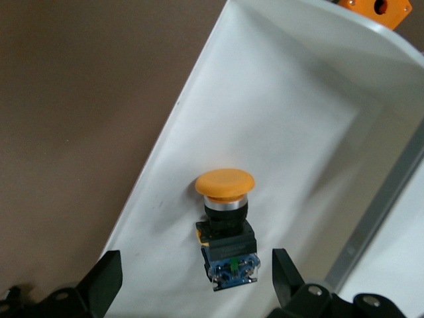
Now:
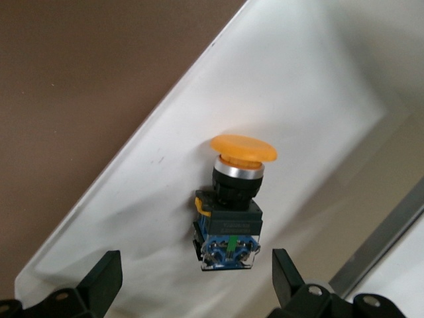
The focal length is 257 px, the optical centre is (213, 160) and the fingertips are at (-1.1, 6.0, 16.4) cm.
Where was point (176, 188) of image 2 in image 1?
[179, 224]
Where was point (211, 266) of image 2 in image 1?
[220, 286]
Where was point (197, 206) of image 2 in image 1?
[198, 238]
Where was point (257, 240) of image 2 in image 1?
[255, 256]
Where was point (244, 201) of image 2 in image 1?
[236, 227]
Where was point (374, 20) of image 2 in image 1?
[322, 43]
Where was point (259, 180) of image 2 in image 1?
[244, 207]
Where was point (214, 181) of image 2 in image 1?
[207, 215]
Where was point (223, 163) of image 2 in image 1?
[210, 200]
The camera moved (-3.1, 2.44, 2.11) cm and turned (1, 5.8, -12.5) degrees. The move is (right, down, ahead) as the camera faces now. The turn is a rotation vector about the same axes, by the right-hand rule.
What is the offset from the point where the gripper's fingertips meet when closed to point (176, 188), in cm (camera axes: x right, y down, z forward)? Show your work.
Same point in image 1: (179, 224)
Lens distortion: small
With the camera's turn undone = (179, 224) rotated by (-1, -5.8, 12.5) degrees = (138, 218)
Shift in x = 138 - 176 = -38 px
Pixels from centre = 138 - 213 = -75 px
Depth = (focal length · move right - pixels from centre · move ahead) / shift = (257 · (-3.1) - (-75) · 2.11) / (-38) = (-796.7 - (-158.25)) / (-38) = -638.45 / (-38) = 16.8 cm
Right of the camera = (x - centre x) · depth / focal length = (176 - 213) · 16.8 / 257 = -2.4 cm
Down from the camera = (y - centre y) · depth / focal length = (188 - 160) · 16.8 / 257 = 1.8 cm
Offset = (right, down, depth) - fingertips = (-2.4, 1.8, 16.8) - (-1.1, 6.0, 16.4) = (-1.3, -4.2, 0.4) cm
Between the fingers? no
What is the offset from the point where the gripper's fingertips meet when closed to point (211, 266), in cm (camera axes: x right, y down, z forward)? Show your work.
Same point in image 1: (220, 286)
Lens distortion: small
With the camera's turn undone = (220, 286) rotated by (-1, -5.8, 12.5) degrees = (166, 288)
Shift in x = 166 - 211 = -45 px
Pixels from centre = 166 - 213 = -47 px
Depth = (focal length · move right - pixels from centre · move ahead) / shift = (257 · (-3.1) - (-47) · 2.11) / (-45) = (-796.7 - (-99.17)) / (-45) = -697.53 / (-45) = 15.5 cm
Right of the camera = (x - centre x) · depth / focal length = (211 - 213) · 15.5 / 257 = -0.1 cm
Down from the camera = (y - centre y) · depth / focal length = (266 - 160) · 15.5 / 257 = 6.4 cm
Offset = (right, down, depth) - fingertips = (-0.1, 6.4, 15.5) - (-1.1, 6.0, 16.4) = (1.0, 0.4, -0.9) cm
Between the fingers? yes
